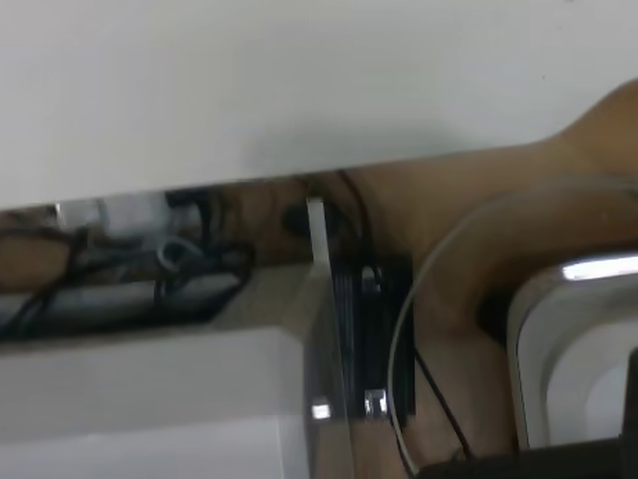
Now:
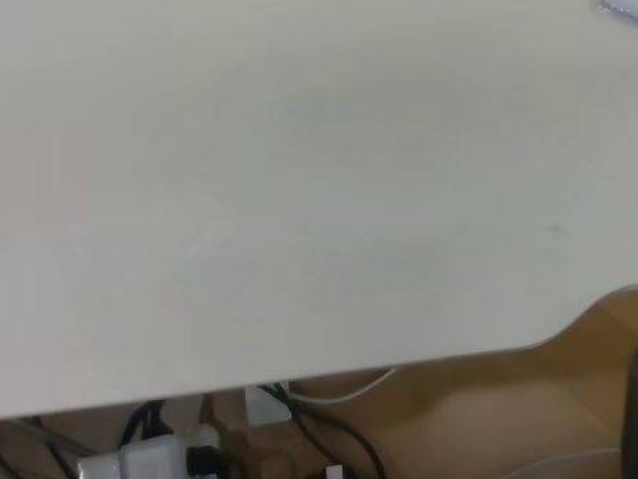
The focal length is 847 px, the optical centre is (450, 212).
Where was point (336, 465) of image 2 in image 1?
[316, 197]
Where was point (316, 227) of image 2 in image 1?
[292, 0]
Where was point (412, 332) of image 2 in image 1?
[406, 126]
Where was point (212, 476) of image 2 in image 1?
[193, 208]
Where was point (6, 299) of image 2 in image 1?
out of view
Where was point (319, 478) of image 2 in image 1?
[301, 209]
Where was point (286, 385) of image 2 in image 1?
hidden
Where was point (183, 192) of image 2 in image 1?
out of view
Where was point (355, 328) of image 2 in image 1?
[342, 120]
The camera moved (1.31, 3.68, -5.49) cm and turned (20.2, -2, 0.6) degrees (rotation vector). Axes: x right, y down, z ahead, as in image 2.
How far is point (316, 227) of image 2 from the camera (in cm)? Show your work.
Match in image 1: (292, 0)
Lens distortion: small
Corrected for the turn = (292, 0) rotated by (-20.2, 2, -0.6) degrees = (326, 305)
Shift in y = 305 - 227 = 78 px
Pixels from centre = 305 - 212 = 93 px
Depth = (focal length * move down - pixels from centre * move ahead) / shift = (847 * 3.68 - 93 * (-5.49)) / 78 = (3116.96 - (-510.57)) / 78 = 3627.53 / 78 = 46.5 cm
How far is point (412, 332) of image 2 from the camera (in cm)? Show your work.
Match in image 1: (406, 126)
Lens distortion: small
Corrected for the turn = (406, 126) rotated by (-20.2, 2, -0.6) degrees = (436, 430)
Shift in y = 430 - 332 = 98 px
Pixels from centre = 430 - 212 = 218 px
Depth = (focal length * move down - pixels from centre * move ahead) / shift = (847 * 3.68 - 218 * (-5.49)) / 98 = (3116.96 - (-1196.82)) / 98 = 4313.78 / 98 = 44.0 cm
